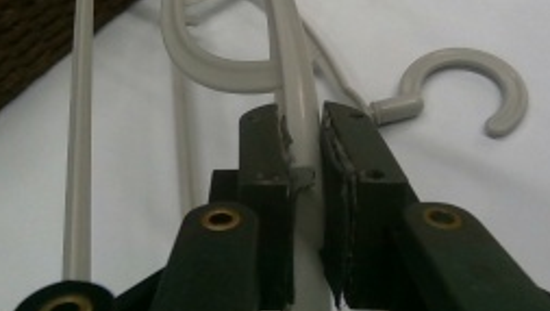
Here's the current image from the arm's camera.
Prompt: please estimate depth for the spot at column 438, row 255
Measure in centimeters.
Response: 6.5 cm or so.

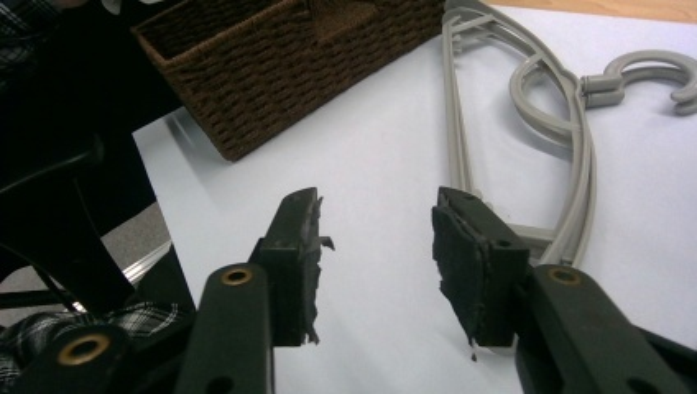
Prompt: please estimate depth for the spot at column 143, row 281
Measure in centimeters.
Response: 43.7 cm or so.

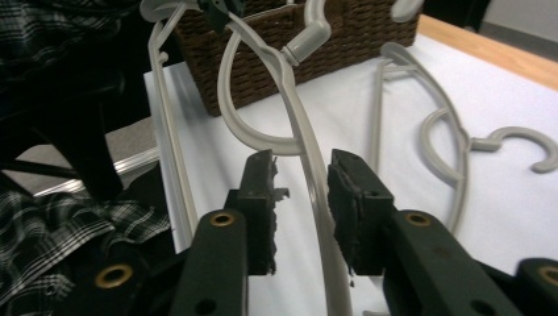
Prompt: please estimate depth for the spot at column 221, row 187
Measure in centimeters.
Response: 34.6 cm or so.

